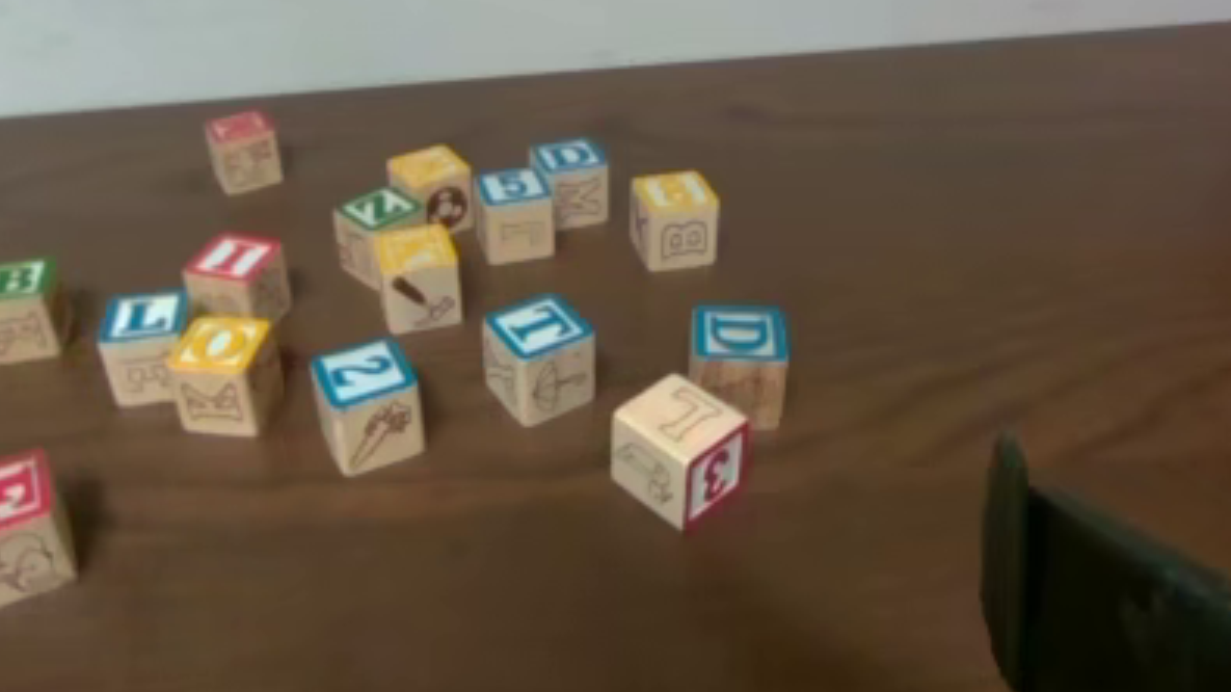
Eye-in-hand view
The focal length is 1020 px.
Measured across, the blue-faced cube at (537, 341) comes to 3.8 cm.
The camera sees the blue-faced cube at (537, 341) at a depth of 34.6 cm.
